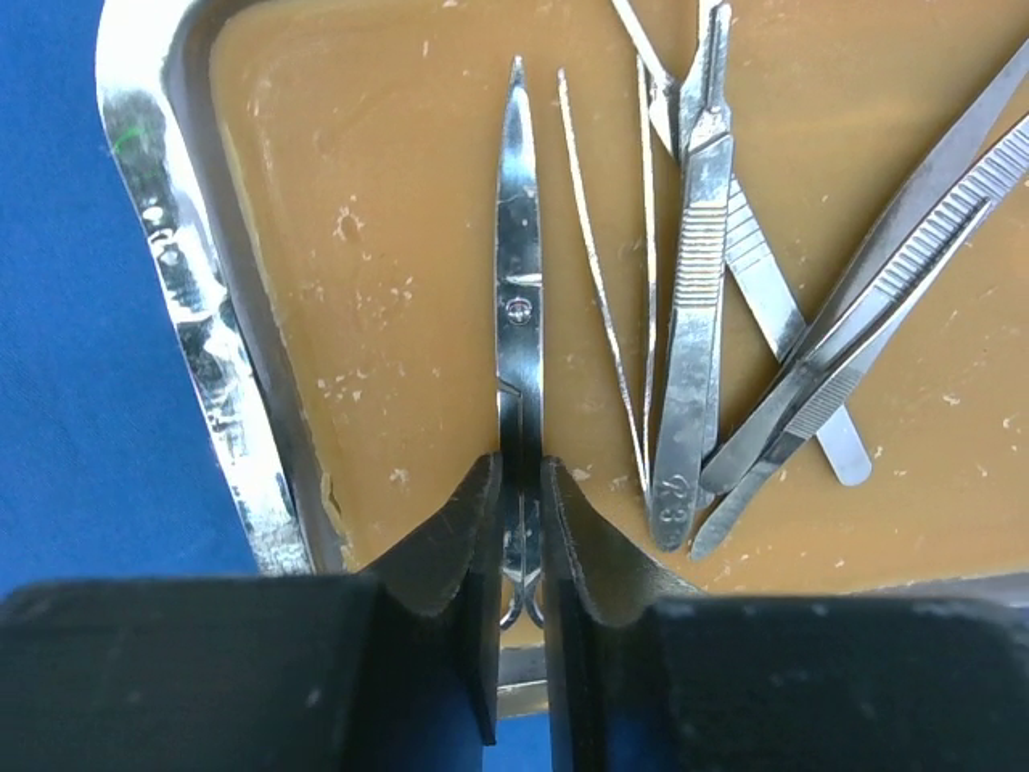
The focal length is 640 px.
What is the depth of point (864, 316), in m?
0.135
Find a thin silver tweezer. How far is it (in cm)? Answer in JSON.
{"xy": [824, 377], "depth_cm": 13.9}
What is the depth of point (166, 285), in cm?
11.7
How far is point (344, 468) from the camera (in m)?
0.144
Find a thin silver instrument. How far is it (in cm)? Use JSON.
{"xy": [516, 248], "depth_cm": 12.4}
